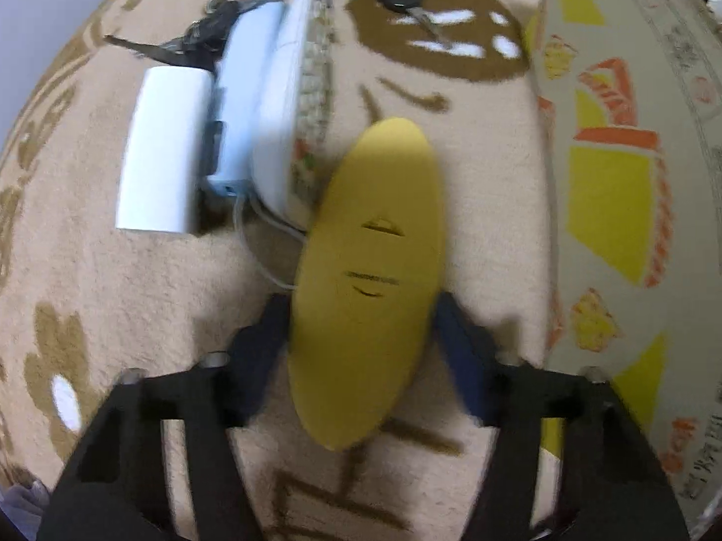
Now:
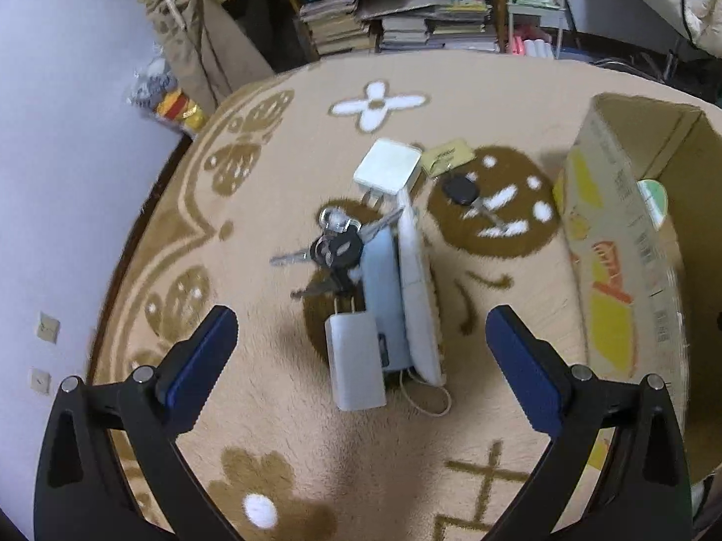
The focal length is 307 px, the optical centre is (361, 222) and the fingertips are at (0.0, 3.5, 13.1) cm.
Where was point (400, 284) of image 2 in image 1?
[269, 57]
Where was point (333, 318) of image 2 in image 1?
[152, 72]
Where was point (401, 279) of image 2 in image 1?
[273, 49]
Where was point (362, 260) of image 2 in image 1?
[232, 32]
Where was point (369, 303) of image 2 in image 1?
[221, 79]
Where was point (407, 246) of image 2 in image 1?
[294, 7]
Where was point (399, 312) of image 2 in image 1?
[256, 96]
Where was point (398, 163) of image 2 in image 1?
out of view
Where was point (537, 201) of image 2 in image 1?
[499, 35]
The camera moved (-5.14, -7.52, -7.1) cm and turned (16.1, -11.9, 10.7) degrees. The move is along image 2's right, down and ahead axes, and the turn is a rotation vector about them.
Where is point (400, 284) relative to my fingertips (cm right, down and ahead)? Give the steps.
Match in image 1: (269, 57)
Lens distortion: too large to triangulate
Estimated depth ≈ 21.9 cm
Right of the camera = (x - centre x) · depth / focal length = (400 - 361) · 21.9 / 307 = 2.8 cm
Down from the camera = (y - centre y) · depth / focal length = (284 - 222) · 21.9 / 307 = 4.4 cm
From the fingertips = (right, down, depth) - fingertips = (2.8, 4.4, 21.9) - (0.0, 3.5, 13.1) = (2.8, 0.9, 8.8) cm
Would closing now pinch that exact spot? no
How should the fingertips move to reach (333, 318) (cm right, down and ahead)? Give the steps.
Match in image 1: (152, 72)
Lens distortion: too large to triangulate
Estimated depth ≈ 18.5 cm
Right of the camera ≈ -1.7 cm
Down from the camera ≈ 6.0 cm
From the fingertips = (right, down, depth) - fingertips = (-1.7, 6.0, 18.5) - (0.0, 3.5, 13.1) = (-1.7, 2.5, 5.4) cm
Would closing now pinch that exact spot? no
